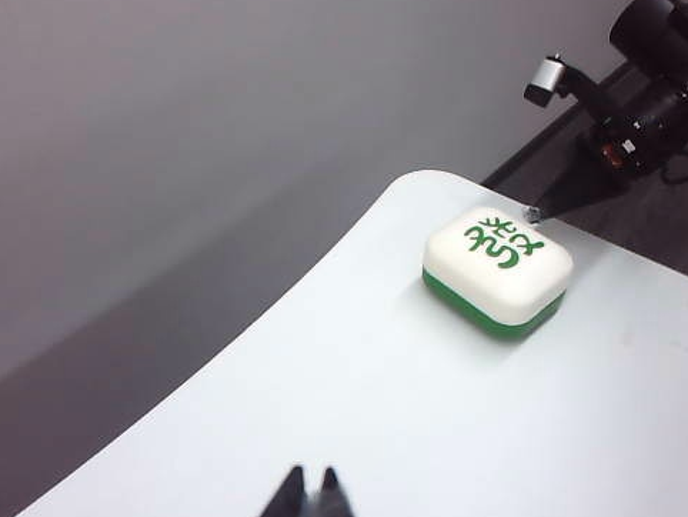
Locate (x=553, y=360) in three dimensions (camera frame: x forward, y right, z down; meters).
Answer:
(0.504, 0.163, 0.080)

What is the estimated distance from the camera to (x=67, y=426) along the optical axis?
94.0 cm

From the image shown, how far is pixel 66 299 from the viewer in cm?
82.9

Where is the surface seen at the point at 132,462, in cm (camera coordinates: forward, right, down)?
(44.3, -14.0, 13.4)

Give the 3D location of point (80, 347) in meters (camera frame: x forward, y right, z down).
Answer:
(0.888, -0.349, 0.118)

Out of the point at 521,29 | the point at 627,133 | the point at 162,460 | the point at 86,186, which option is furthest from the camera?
the point at 521,29

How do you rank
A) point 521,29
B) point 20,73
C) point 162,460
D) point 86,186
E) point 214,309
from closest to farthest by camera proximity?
point 162,460
point 20,73
point 86,186
point 214,309
point 521,29

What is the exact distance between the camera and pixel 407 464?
44.1 centimetres

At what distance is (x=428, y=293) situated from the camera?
0.557 m

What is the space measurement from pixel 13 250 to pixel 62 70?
0.208 m

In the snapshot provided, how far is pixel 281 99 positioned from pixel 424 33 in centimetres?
36.1

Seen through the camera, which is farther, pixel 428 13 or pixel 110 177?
pixel 428 13

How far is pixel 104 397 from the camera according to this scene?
38.21 inches

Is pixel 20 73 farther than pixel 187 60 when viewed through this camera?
No

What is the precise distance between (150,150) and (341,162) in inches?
16.45

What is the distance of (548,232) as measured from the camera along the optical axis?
61.6 centimetres

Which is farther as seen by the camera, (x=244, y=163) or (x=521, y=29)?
(x=521, y=29)

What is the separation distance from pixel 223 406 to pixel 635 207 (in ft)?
5.188

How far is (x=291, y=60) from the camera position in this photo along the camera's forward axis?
940 millimetres

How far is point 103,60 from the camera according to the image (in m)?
0.711

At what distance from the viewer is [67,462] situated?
3.196ft

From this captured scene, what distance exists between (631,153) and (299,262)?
770 mm

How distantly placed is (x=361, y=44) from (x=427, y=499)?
2.632ft
